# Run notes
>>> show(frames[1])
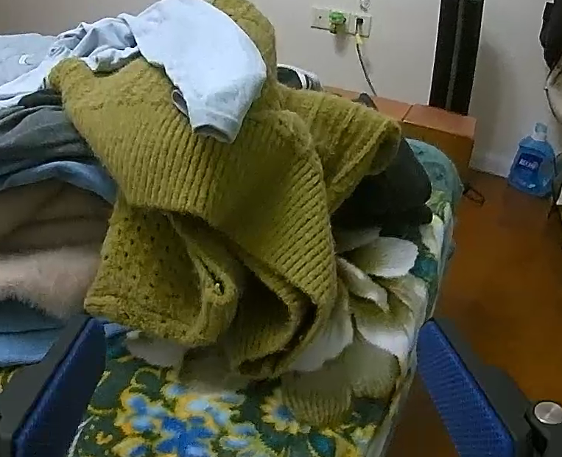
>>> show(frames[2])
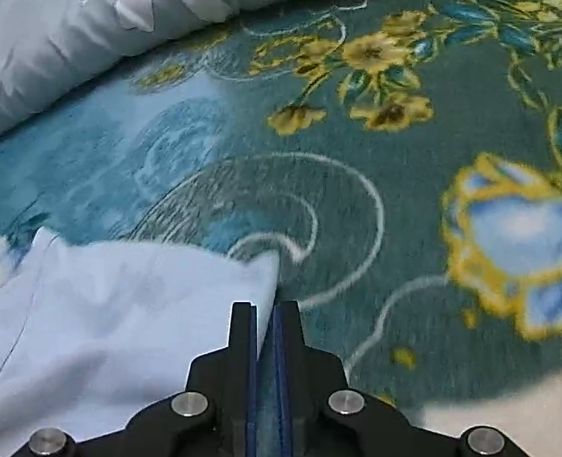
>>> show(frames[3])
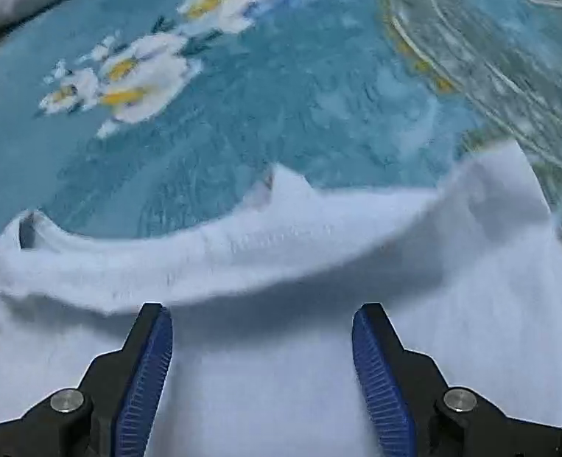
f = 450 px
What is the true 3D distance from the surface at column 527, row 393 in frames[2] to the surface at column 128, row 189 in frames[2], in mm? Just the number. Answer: 232
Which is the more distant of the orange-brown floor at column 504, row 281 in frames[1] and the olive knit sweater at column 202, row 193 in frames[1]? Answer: orange-brown floor
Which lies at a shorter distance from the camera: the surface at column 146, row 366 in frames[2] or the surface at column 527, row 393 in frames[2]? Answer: surface at column 527, row 393 in frames[2]
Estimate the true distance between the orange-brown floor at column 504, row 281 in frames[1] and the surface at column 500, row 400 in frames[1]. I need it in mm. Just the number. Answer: 1223
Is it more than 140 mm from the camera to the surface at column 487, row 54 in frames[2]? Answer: Yes
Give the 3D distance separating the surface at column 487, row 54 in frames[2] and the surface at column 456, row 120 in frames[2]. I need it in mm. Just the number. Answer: 57
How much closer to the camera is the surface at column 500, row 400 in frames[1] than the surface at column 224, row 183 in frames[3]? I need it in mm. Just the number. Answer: 117
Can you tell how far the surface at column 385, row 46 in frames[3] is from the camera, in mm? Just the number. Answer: 204
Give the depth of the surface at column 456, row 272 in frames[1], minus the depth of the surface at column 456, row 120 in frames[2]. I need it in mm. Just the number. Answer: 976
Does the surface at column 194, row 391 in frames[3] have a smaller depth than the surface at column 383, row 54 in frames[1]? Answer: Yes
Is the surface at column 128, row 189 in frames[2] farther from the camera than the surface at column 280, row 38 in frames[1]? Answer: No
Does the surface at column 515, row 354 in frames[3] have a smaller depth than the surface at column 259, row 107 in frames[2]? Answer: Yes
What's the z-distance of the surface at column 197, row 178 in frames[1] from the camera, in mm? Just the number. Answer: 235
